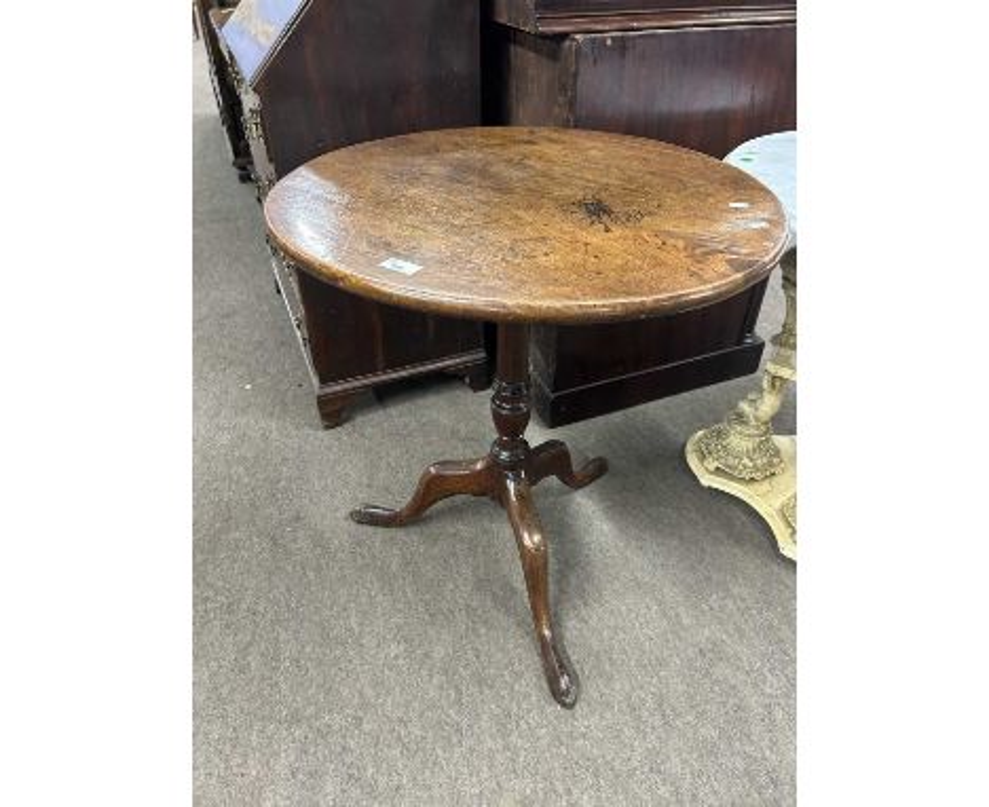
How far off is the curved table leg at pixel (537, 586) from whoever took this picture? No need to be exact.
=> about 1.32 meters
